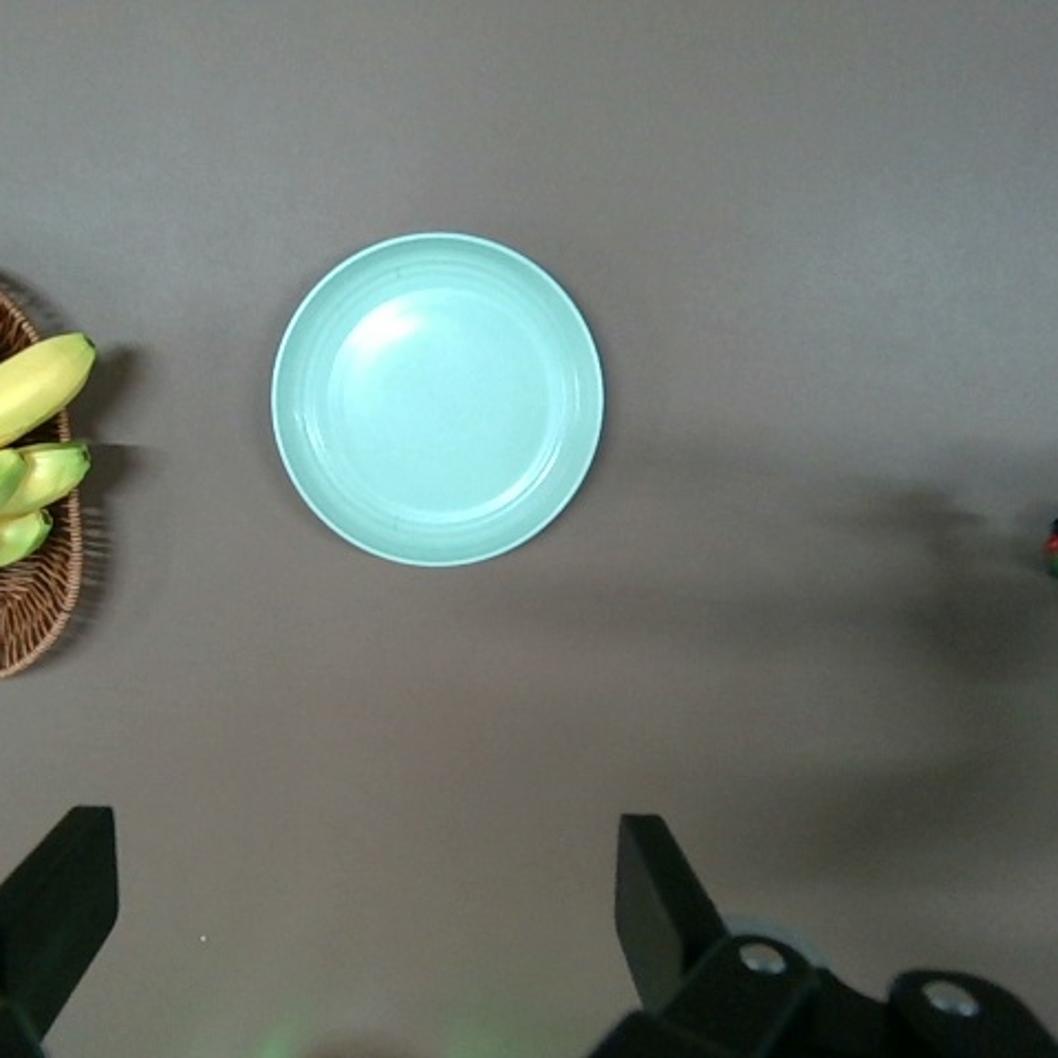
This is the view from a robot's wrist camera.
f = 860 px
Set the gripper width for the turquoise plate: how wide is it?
About 198 millimeters, judging by the image.
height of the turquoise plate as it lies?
It stands 20 millimeters high.
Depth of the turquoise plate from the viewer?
532 millimeters.
